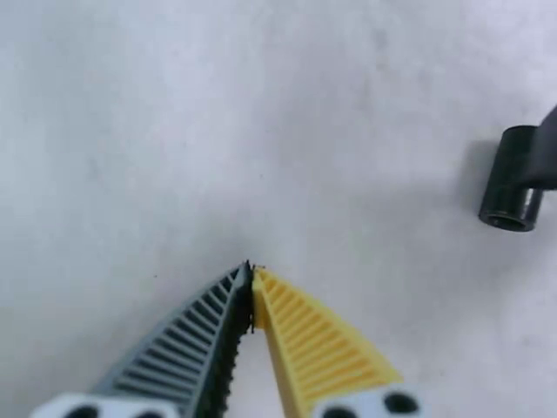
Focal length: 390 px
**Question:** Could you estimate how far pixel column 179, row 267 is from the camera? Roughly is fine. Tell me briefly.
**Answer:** About 15 cm.

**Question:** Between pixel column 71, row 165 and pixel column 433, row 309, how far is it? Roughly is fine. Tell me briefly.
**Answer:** Roughly 15 cm.

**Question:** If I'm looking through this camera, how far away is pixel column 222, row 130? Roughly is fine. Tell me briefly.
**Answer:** Around 16 cm.

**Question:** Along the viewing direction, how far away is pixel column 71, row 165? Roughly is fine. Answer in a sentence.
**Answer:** Pixel column 71, row 165 sits about 16 cm away.

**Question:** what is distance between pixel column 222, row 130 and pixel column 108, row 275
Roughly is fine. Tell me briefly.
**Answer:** Straight line: 7 cm.

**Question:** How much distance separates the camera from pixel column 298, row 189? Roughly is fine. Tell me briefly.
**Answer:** Roughly 15 cm from the viewpoint.

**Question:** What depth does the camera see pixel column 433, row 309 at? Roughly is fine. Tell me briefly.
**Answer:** About 14 cm from the camera.

